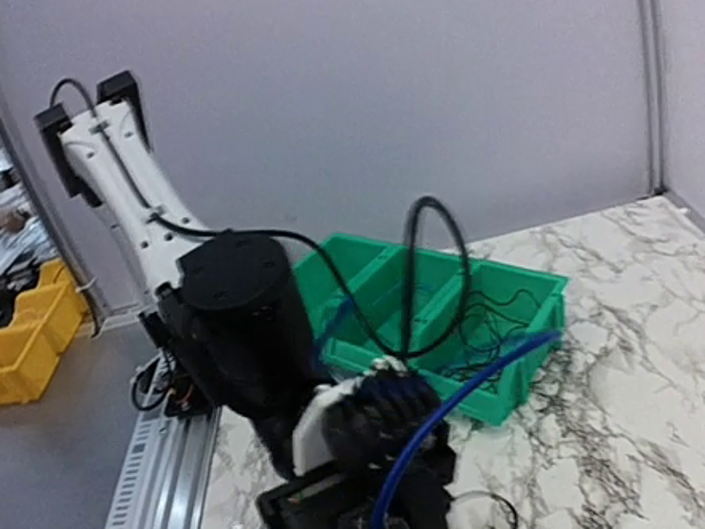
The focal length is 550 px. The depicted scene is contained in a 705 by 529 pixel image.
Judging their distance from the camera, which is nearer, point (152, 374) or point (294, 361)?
point (294, 361)

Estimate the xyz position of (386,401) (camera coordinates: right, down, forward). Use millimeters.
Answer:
(11, 45, 176)

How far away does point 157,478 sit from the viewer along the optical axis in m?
0.59

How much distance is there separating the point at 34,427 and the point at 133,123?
0.58 m

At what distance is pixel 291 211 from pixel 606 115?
537 millimetres

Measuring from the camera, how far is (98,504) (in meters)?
0.57

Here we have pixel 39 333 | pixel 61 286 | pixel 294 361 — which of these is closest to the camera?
pixel 294 361

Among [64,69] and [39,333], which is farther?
[39,333]

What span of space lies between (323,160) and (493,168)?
269 mm

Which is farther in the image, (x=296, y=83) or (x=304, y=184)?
(x=304, y=184)

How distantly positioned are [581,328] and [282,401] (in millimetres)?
451

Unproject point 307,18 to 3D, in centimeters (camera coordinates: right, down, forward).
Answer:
(-6.5, -34.7, 72.5)

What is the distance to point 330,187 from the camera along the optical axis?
86.4 cm

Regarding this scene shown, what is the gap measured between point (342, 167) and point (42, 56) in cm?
51.3

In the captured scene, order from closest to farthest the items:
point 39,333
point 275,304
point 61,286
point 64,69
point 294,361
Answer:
1. point 275,304
2. point 294,361
3. point 64,69
4. point 39,333
5. point 61,286

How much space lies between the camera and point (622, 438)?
473mm

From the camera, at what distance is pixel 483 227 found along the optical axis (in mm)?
909

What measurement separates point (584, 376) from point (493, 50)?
483mm

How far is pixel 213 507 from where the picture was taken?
53.8cm

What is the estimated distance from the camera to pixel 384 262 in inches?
27.70

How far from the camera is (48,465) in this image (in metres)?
0.65

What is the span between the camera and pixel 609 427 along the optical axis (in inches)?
19.21

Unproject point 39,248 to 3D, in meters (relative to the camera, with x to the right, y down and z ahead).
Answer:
(-0.862, -0.044, 1.353)
